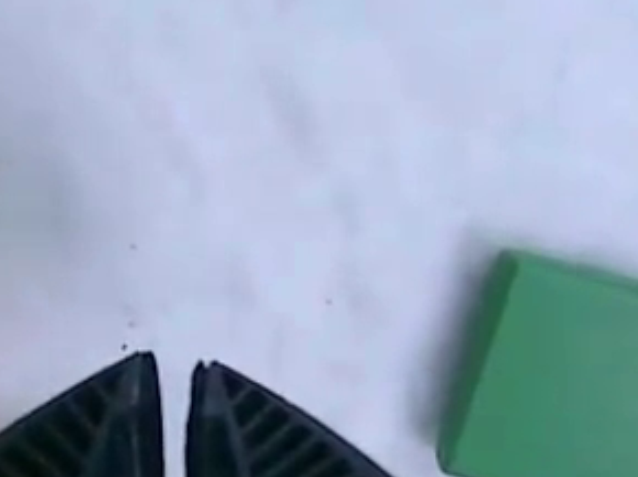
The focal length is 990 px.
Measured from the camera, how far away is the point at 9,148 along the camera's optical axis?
0.148 meters

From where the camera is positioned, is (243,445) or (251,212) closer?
(243,445)

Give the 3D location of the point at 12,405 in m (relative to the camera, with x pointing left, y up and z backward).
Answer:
(0.050, -0.027, -0.157)

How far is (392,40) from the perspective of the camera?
0.147m

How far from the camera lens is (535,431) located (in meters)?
0.153

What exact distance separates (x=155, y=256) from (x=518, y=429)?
6.1 centimetres

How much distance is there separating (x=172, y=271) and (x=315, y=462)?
5.3cm

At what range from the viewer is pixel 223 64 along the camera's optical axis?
5.76 inches

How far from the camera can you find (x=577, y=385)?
152mm

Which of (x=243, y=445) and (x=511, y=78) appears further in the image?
(x=511, y=78)

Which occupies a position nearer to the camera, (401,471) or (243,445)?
(243,445)

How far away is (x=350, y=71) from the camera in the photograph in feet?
0.484

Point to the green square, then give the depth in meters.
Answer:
[590, 385], 0.152 meters

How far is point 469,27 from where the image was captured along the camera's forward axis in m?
0.147

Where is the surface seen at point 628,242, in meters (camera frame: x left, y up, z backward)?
(-0.046, -0.001, -0.156)

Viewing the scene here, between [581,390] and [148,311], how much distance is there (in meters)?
0.066

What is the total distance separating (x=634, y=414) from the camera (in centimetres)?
15.3

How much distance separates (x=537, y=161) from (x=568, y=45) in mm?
17
